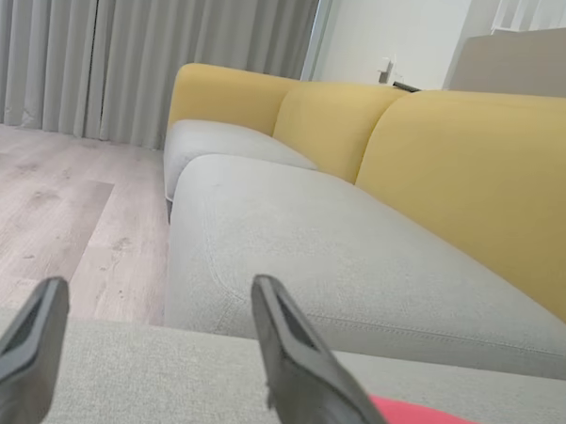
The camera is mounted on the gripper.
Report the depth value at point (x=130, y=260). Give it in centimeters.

It's roughly 137.4 cm from the lens.

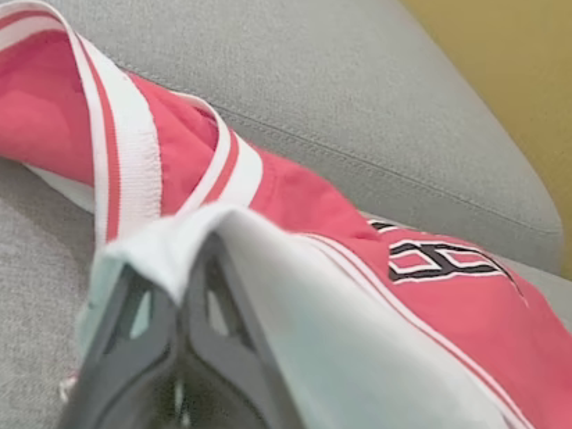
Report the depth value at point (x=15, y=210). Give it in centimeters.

It's roughly 22.4 cm from the lens.

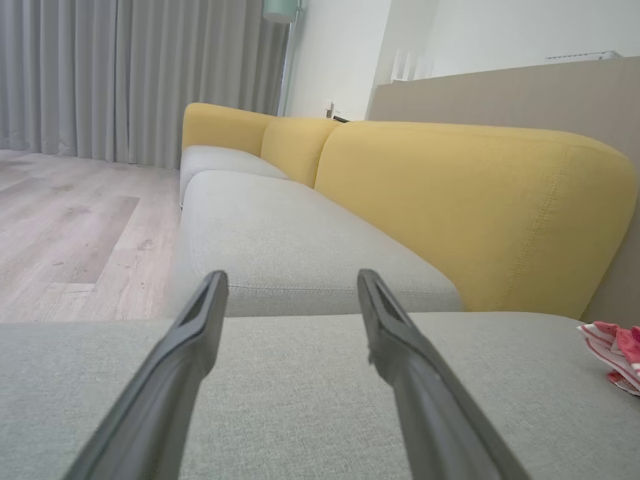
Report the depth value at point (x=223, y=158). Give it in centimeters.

It's roughly 186.8 cm from the lens.

